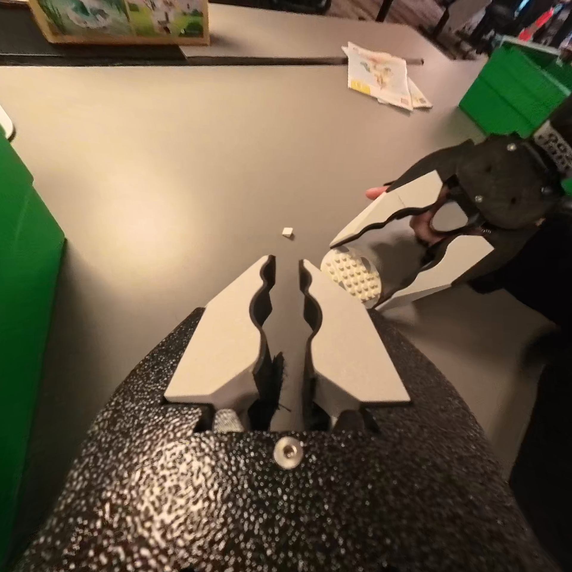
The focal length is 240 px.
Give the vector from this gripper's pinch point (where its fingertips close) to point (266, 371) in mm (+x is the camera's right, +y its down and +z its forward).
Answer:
(-15, 78, 23)

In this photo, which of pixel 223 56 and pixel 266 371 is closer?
pixel 266 371

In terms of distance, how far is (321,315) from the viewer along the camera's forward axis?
9.1cm

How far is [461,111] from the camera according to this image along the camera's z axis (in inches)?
19.57

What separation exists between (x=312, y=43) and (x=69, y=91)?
41.6 cm

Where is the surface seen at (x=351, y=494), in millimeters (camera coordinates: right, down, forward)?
(12, 38, 44)

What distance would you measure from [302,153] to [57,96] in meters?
0.254

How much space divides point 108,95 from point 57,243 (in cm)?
19.7

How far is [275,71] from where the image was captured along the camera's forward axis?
1.208ft

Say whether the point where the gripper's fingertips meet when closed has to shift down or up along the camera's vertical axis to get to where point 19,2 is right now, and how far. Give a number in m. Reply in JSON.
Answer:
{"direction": "up", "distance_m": 0.314}

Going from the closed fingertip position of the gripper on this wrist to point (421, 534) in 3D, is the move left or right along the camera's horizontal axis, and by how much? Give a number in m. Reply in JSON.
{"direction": "right", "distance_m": 0.022}

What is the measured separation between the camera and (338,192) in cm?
28.7

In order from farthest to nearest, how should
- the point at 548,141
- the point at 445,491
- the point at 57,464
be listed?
1. the point at 548,141
2. the point at 57,464
3. the point at 445,491

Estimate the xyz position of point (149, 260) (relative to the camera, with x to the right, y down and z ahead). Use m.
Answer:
(-0.109, -0.020, 0.190)

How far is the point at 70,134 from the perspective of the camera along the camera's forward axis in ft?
0.727

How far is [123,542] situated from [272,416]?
0.451 ft

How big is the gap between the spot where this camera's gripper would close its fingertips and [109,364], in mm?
131

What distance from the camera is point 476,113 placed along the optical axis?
477 mm

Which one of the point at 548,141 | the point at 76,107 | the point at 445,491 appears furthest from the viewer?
the point at 76,107

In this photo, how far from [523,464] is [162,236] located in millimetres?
357

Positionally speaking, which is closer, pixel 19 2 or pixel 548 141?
pixel 548 141

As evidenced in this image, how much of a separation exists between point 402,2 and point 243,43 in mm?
5449

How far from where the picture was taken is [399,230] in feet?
0.943

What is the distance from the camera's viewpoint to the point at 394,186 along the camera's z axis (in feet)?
0.663

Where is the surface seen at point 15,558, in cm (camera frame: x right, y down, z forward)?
(-12.6, 12.7, 11.2)

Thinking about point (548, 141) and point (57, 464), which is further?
point (548, 141)

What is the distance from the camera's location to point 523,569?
38mm
